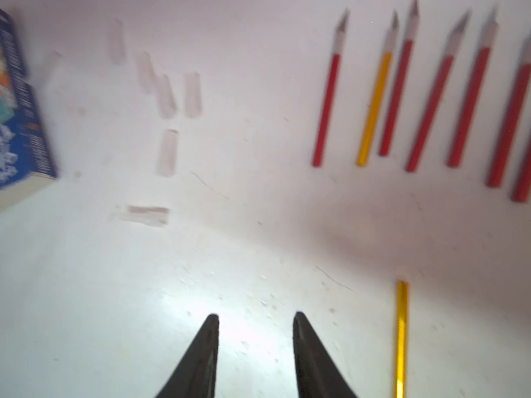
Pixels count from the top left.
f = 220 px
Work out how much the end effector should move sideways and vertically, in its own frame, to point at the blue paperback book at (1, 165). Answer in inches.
left by 9.5, up by 0.9
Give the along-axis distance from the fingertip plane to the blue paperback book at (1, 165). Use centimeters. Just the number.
13.4
